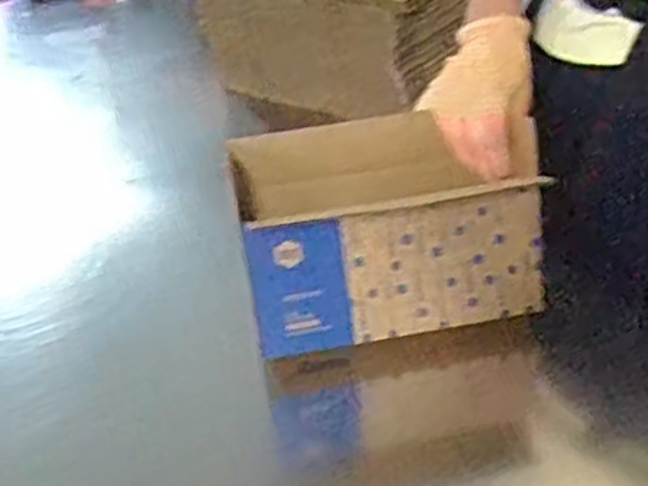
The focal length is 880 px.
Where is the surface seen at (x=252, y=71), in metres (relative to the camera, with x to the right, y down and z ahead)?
(-0.098, -0.234, 1.197)

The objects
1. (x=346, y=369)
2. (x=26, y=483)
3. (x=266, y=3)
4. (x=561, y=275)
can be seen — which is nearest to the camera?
(x=346, y=369)

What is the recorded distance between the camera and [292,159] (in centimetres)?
80.2

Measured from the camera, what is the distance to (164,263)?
143.5cm

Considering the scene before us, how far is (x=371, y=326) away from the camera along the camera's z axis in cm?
73.1

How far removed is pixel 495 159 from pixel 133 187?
63.29 inches

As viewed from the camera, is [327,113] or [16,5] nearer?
[327,113]

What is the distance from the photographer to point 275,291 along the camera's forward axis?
0.708m

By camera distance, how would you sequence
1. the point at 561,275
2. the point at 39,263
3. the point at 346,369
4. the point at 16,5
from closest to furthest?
1. the point at 346,369
2. the point at 561,275
3. the point at 16,5
4. the point at 39,263

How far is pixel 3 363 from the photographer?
4.557 ft

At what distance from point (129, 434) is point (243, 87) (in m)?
0.620

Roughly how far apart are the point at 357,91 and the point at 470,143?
0.373 meters

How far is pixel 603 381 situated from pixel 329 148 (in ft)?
1.192

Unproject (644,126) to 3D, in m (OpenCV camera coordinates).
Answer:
(0.271, -0.099, 0.734)

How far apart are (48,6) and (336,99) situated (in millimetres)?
1090

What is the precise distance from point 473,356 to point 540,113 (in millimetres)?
236

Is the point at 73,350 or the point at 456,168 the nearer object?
the point at 456,168

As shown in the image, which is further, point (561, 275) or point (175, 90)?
point (175, 90)

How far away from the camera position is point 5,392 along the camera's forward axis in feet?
4.575

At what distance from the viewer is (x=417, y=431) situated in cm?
82.3

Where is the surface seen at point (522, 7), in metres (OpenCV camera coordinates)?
(0.183, -0.216, 0.802)

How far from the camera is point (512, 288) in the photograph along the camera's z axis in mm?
739

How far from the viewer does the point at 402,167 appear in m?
0.783
